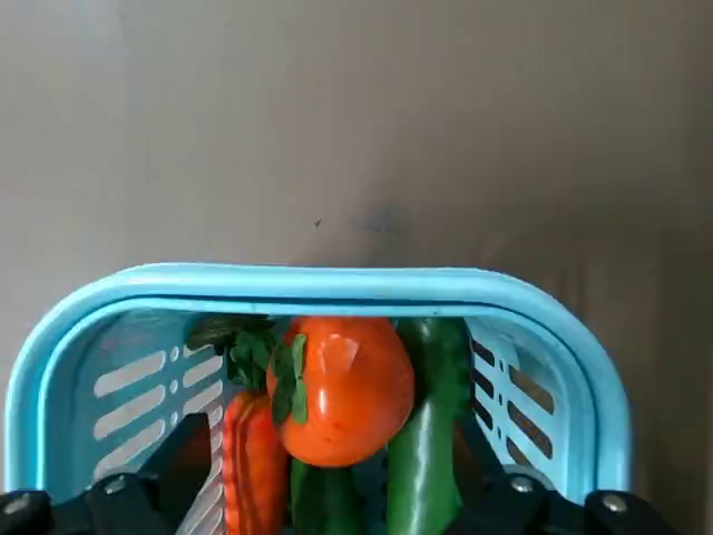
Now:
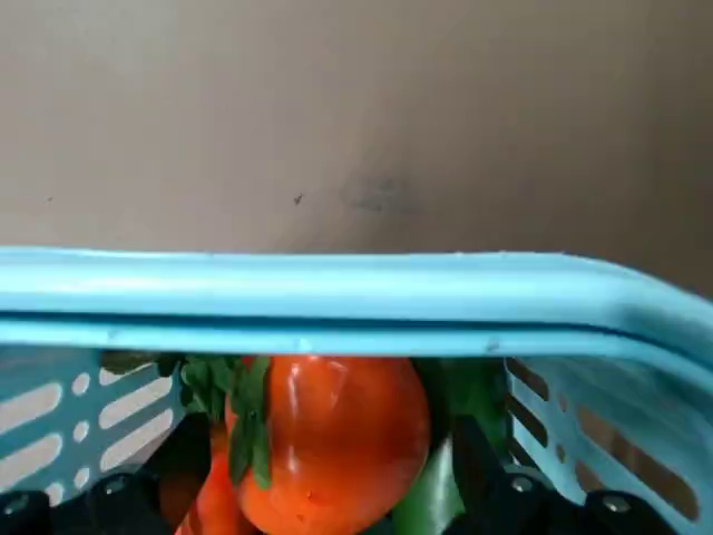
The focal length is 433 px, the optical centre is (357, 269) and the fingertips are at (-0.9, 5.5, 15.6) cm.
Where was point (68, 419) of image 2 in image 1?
[167, 377]
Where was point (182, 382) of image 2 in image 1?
[230, 360]
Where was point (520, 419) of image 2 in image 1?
[479, 384]
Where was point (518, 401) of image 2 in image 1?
[479, 372]
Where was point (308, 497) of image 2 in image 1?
[333, 426]
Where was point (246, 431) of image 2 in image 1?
[286, 387]
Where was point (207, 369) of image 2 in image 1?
[249, 351]
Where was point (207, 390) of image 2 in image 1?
[249, 366]
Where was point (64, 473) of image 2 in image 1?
[165, 413]
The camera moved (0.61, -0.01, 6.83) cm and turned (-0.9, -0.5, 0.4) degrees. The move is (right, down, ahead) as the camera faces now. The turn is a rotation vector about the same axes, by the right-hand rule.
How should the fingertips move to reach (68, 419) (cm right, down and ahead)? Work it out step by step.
Match in image 1: (167, 377)
Lens distortion: small
With the camera's turn undone = (167, 377) rotated by (0.9, 0.5, -0.4) degrees = (173, 371)
Disparity in x = 173 - 68 = 105 px
Pixels from centre = 173 - 357 = -184 px
Depth = (focal length * move right - pixels from centre * move ahead) / disparity = (433 * 0.61 - (-184) * 6.83) / 105 = (264.13 - (-1256.72)) / 105 = 1520.85 / 105 = 14.5 cm
Right of the camera = (x - centre x) * depth / focal length = (68 - 357) * 14.5 / 433 = -9.7 cm
Down from the camera = (y - centre y) * depth / focal length = (419 - 269) * 14.5 / 433 = 5.0 cm
From the fingertips = (right, down, depth) - fingertips = (-9.7, 5.0, 14.5) - (-0.9, 5.5, 15.6) = (-8.8, -0.5, -1.1) cm
Is that point where the fingertips would close? no
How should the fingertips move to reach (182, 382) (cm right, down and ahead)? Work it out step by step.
Match in image 1: (230, 360)
Lens distortion: small
With the camera's turn undone = (230, 360) rotated by (0.9, 0.5, -0.4) degrees = (235, 354)
Disparity in x = 235 - 182 = 53 px
Pixels from centre = 235 - 357 = -122 px
Depth = (focal length * move right - pixels from centre * move ahead) / disparity = (433 * 0.61 - (-122) * 6.83) / 53 = (264.13 - (-833.26)) / 53 = 1097.39 / 53 = 20.7 cm
Right of the camera = (x - centre x) * depth / focal length = (182 - 357) * 20.7 / 433 = -8.4 cm
Down from the camera = (y - centre y) * depth / focal length = (382 - 269) * 20.7 / 433 = 5.4 cm
From the fingertips = (right, down, depth) - fingertips = (-8.4, 5.4, 20.7) - (-0.9, 5.5, 15.6) = (-7.5, -0.1, 5.1) cm
Is that point where the fingertips would close? no
